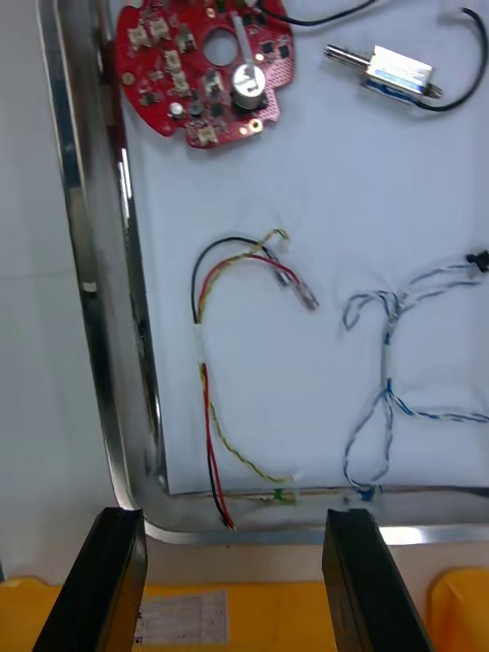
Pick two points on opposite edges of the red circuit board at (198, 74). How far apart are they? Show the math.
Real span ~ 8.9 cm
Opposite edges: (117, 74), (292, 74)
Span in pixels = 292 - 117 = 175 px
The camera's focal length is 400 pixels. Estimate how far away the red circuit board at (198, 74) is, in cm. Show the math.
Distance from the camera = focal length * real span / span in pixels = 400 * 8.9 / 175 = 20.3 cm
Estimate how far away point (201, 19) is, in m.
0.198
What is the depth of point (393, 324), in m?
0.227
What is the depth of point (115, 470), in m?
0.231
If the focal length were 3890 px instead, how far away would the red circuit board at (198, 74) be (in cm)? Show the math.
Distance from the camera = focal length * real span / span in pixels = 3890 * 8.9 / 175 = 197.8 cm
